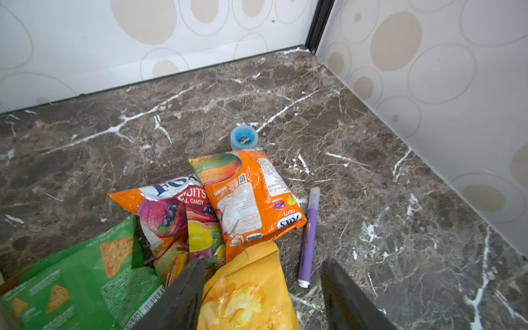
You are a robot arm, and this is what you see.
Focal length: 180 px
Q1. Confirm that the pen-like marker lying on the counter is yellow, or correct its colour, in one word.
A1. Purple

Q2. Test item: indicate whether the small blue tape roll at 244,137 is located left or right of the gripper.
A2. Left

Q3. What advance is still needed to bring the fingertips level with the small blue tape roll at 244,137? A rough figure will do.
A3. 253 millimeters

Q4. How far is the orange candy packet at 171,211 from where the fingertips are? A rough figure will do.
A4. 157 millimeters

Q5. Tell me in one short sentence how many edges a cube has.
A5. A cube has twelve edges.

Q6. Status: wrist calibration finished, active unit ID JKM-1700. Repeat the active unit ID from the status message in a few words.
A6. JKM-1700

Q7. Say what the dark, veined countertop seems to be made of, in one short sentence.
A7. It seems to be made of polished marble or a similar stone.

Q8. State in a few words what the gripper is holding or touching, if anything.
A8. Nothing clearly held; possibly touching a golden packet

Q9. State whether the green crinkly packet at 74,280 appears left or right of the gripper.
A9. Left

